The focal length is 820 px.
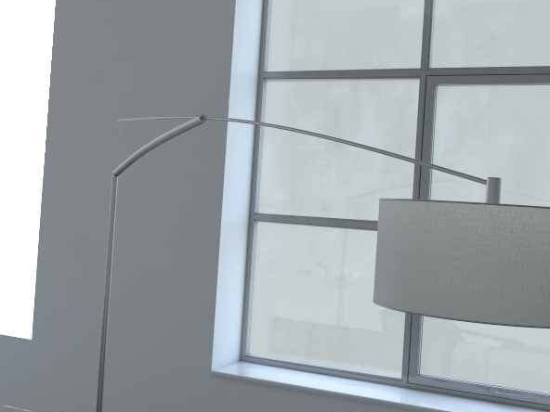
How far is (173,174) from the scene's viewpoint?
4292mm

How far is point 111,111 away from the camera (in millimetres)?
4463

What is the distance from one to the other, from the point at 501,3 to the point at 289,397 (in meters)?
16.5

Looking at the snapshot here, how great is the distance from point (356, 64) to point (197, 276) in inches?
543

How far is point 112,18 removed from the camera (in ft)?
14.7

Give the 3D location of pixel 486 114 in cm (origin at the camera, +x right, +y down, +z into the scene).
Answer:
(466, -203, 1847)

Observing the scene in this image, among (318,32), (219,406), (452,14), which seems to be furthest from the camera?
(452,14)

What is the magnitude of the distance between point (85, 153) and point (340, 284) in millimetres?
12313

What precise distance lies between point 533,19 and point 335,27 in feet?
15.4

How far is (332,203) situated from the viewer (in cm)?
1685

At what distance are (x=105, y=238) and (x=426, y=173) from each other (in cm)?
174

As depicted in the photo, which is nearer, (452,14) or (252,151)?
(252,151)

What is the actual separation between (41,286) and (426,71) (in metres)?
2.41

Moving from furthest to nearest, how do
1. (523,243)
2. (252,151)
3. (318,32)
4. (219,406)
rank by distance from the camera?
(318,32)
(252,151)
(219,406)
(523,243)

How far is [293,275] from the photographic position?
15.9m

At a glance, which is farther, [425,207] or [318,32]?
[318,32]

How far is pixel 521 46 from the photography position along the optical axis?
19.0 metres

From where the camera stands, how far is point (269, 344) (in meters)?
15.8

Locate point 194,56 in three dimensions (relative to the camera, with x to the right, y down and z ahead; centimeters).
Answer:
(-42, -78, 426)

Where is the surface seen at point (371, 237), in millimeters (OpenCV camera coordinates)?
(1985, 642, 17233)

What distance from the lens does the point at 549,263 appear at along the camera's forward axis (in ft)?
4.60

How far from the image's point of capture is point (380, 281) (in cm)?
157

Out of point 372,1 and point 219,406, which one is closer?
point 219,406
